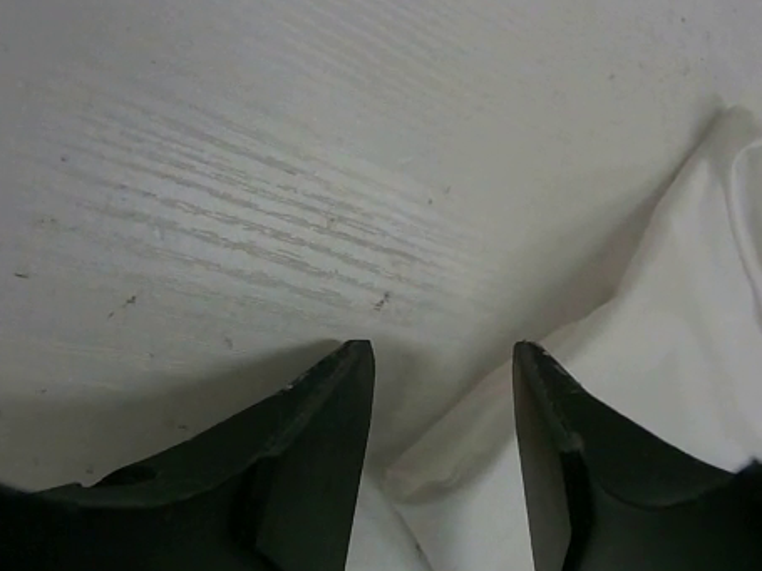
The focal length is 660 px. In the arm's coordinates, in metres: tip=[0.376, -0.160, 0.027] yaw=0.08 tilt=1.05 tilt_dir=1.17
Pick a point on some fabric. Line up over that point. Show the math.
Fabric: at (695, 350)
Going straight down, the gripper lands at: (401, 351)
Offset right in the image ≈ 0.126 m
Offset up in the image ≈ -0.008 m
Image right, in the arm's axes = (cos(yaw), sin(yaw)) = (cos(0.08), sin(0.08)) = (0.997, 0.080)
Image up, in the arm's axes = (-sin(yaw), cos(yaw)) = (-0.080, 0.997)
Move = offset right × image right + offset up × image up = 0.126 × (0.997, 0.080) + (-0.008) × (-0.080, 0.997) = (0.126, 0.002) m
Goal = tip + move = (0.376, -0.160) + (0.126, 0.002) = (0.502, -0.158) m
Length of the move = √(0.126² + 0.002²) = 0.126 m
Lined up to begin with (within 0.02 m)? 0.126 ≥ 0.02, so no
